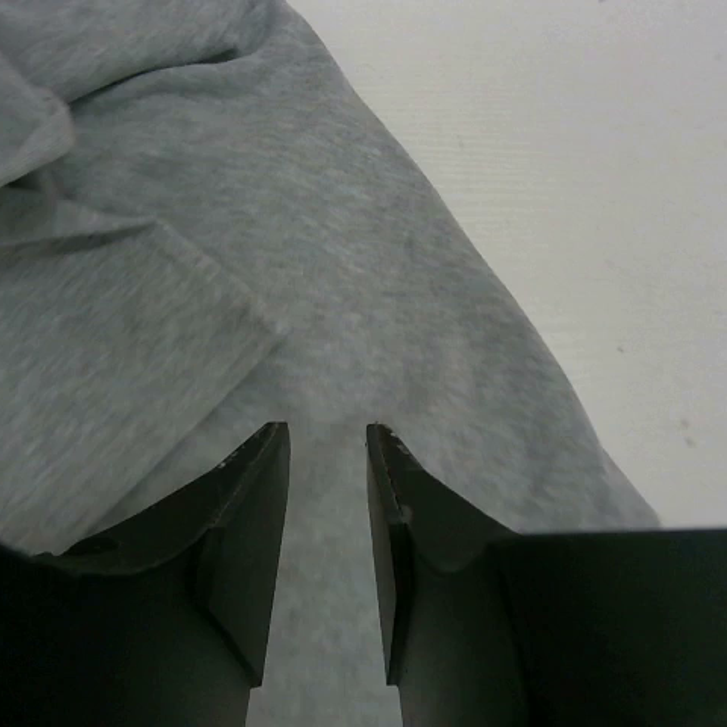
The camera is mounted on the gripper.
Relative to the end effector, the grey fabric at (153, 241) falls on the left.
Only counting the approach direction, the grey fabric at (153, 241) is forward of the fingertip plane by 98 mm.
